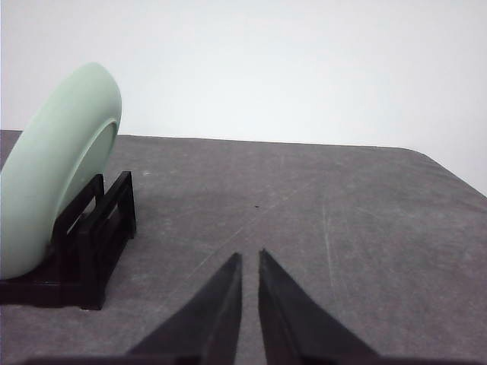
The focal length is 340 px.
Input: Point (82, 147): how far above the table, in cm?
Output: 14.1 centimeters
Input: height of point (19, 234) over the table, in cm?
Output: 9.2 centimeters
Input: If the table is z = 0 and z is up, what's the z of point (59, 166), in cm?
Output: 13.4 centimeters
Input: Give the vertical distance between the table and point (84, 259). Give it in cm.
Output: 5.2 centimeters
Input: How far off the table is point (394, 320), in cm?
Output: 0.0 centimeters
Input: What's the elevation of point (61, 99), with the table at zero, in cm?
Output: 17.6 centimeters
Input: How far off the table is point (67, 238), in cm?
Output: 6.4 centimeters
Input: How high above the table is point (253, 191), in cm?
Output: 0.0 centimeters
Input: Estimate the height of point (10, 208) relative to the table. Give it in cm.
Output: 11.5 centimeters
